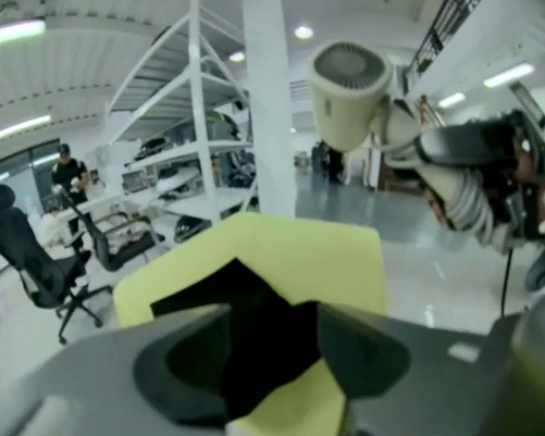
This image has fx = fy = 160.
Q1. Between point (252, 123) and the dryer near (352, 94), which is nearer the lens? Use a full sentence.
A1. In this photo, of the dryer near (352, 94) and point (252, 123), the one closer to the camera is the dryer near (352, 94).

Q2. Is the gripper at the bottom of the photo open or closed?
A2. The gripper is open, with a gap between its two fingers.

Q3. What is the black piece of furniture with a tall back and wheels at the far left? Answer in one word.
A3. Chair

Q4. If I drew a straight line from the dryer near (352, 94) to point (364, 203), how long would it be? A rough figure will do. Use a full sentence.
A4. A straight line from the dryer near (352, 94) to point (364, 203) would be 92 inches long.

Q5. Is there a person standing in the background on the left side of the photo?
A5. Yes, a person in dark clothes is standing in the background on the left.

